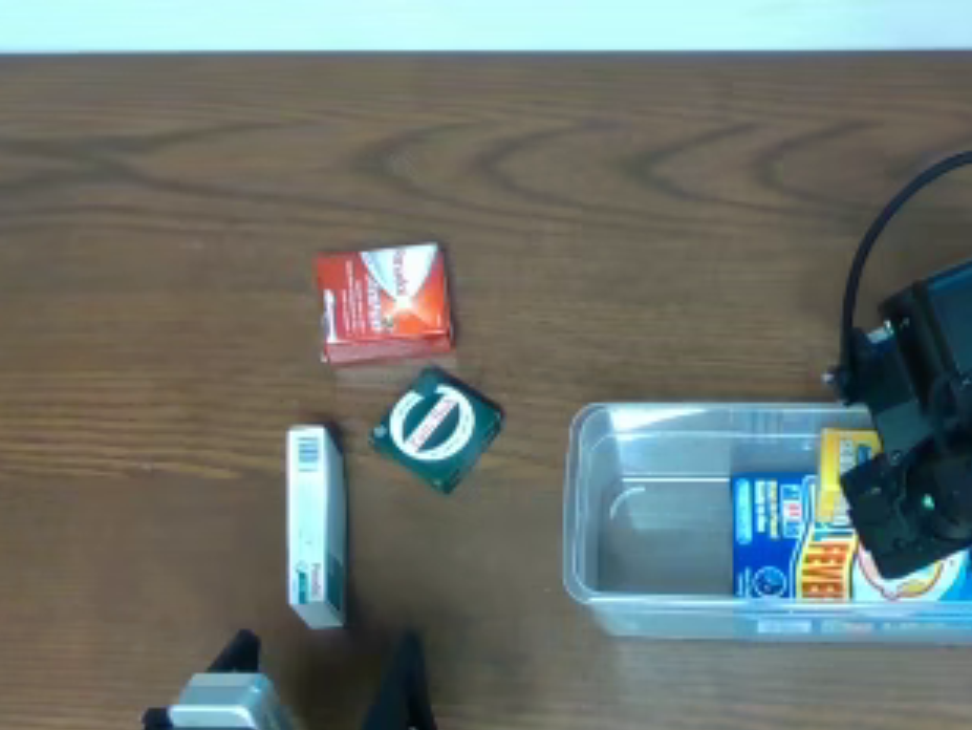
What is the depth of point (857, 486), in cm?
77.3
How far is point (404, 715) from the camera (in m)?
0.698
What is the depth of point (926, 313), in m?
0.675
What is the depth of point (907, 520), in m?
0.775
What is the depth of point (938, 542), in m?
0.775
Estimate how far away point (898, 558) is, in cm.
77.3
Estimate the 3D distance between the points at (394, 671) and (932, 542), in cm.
29.3
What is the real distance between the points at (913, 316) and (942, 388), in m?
0.037
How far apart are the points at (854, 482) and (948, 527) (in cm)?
6.1
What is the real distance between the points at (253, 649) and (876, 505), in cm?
34.3
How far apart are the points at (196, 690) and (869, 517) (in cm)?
36.1
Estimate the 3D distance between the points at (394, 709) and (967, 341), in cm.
32.3
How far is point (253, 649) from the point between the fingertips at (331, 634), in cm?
4.8
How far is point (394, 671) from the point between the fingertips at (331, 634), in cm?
5.9
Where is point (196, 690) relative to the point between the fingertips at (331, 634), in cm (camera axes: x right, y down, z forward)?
-6.2, 2.7, -2.9
